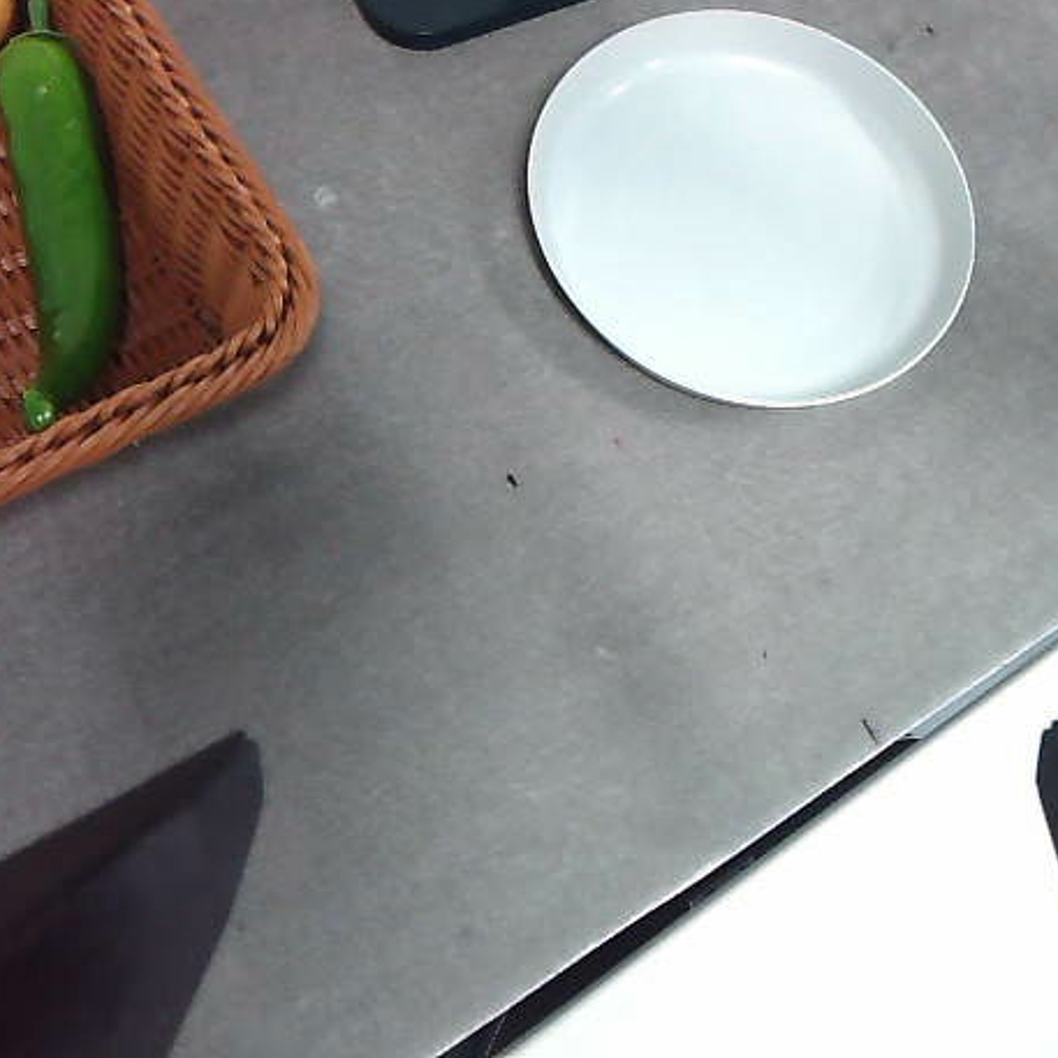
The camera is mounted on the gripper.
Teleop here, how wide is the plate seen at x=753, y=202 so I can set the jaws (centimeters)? Something like 18.8cm.
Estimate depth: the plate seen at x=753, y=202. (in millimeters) About 444mm from the camera.
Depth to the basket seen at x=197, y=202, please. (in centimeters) I'd estimate 35.0cm.
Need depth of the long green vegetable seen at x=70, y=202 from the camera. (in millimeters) Around 355mm.
